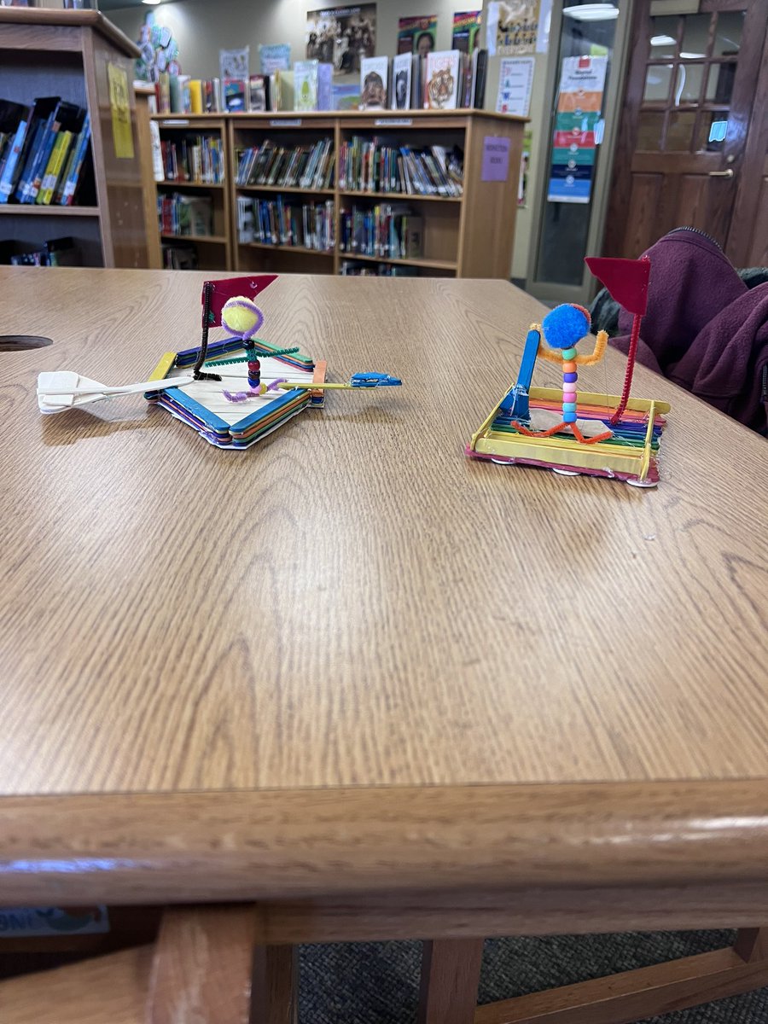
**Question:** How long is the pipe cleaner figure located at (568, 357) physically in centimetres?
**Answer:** 9.1 cm.

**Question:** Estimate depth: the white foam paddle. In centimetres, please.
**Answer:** 81.1 cm.

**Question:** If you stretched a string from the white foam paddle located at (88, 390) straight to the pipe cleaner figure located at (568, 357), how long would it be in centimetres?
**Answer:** 37.4 cm.

